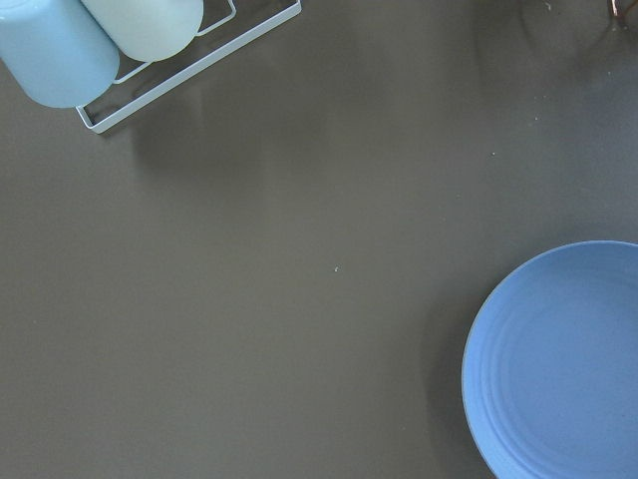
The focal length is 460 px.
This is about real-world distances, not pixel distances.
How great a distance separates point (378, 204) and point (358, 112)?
86 mm

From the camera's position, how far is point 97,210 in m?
0.425

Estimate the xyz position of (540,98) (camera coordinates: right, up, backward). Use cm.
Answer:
(19.6, 12.7, -41.0)

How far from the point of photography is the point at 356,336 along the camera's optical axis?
398 millimetres

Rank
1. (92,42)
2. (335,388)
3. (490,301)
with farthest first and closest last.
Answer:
1. (335,388)
2. (490,301)
3. (92,42)

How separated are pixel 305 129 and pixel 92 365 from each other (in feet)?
0.930

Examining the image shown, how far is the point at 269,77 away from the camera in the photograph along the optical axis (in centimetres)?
42.8

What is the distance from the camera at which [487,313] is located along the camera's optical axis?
0.373m

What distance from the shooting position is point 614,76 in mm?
408

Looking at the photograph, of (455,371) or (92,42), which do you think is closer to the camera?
(92,42)

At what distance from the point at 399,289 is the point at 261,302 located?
0.120 meters

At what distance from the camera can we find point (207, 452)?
15.58 inches

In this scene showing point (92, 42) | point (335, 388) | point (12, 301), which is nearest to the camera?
point (92, 42)

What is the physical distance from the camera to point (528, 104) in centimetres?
41.0

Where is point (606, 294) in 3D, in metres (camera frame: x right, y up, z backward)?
(0.237, -0.043, -0.382)

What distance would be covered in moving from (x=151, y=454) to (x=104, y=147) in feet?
0.914

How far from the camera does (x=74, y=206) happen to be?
427 millimetres

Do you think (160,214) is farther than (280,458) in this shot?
Yes

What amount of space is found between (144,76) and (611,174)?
429 mm

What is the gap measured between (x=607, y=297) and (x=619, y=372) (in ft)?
0.202

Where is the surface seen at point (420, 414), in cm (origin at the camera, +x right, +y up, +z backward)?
(8.4, -14.5, -38.9)

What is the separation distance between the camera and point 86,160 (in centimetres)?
43.1
